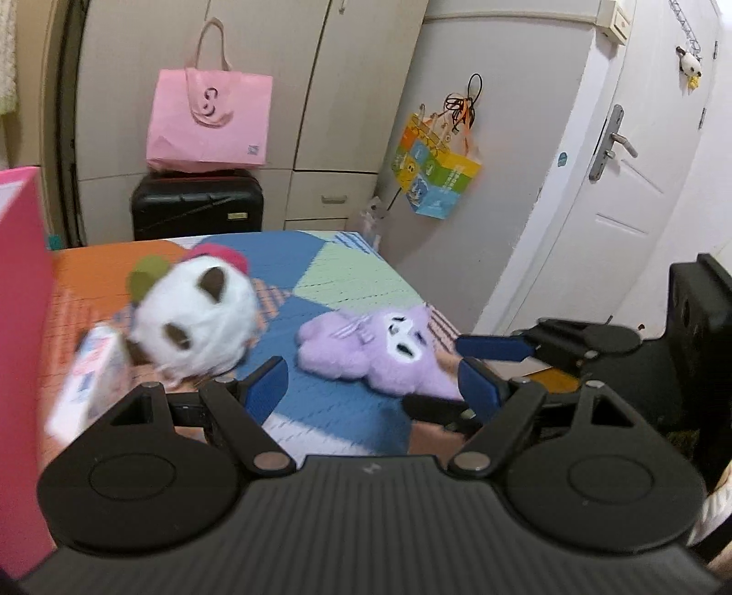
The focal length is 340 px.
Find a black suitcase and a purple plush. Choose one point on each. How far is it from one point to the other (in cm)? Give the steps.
Black suitcase: at (169, 205), depth ≈ 69.6 cm
Purple plush: at (384, 348), depth ≈ 22.4 cm
Gap across the image ≈ 53.5 cm
Depth gap = 69.6 - 22.4 = 47.2 cm
Total distance = sqrt(gap across the image^2 + depth gap^2) = sqrt(53.5^2 + 47.2^2) = 71.3 cm
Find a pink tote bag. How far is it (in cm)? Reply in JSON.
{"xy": [209, 118], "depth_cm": 71.2}
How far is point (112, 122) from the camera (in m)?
0.646
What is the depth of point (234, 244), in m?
0.343
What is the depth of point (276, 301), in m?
0.286
